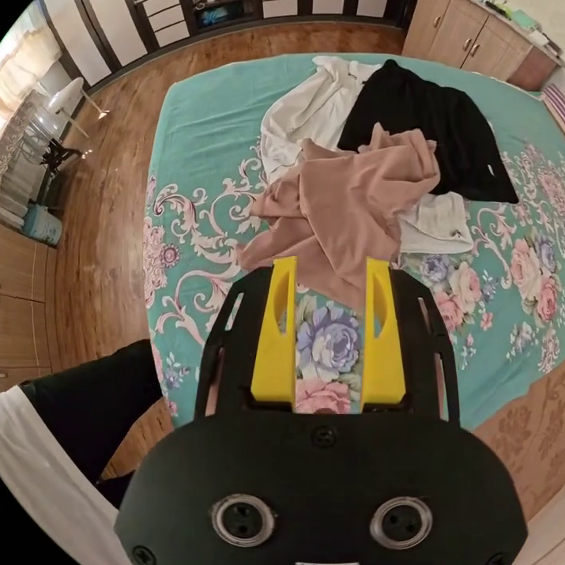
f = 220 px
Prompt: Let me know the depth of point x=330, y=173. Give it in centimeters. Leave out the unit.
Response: 39.6

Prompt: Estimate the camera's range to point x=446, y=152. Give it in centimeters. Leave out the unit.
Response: 44.1

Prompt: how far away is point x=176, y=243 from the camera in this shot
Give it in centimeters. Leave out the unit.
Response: 46.1

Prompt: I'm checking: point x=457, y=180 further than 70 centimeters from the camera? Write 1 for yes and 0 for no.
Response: 0

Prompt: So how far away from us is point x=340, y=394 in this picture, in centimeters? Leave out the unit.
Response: 40.6

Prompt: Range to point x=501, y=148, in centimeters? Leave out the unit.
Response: 44.8

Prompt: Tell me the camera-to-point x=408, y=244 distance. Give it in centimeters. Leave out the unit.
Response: 41.9

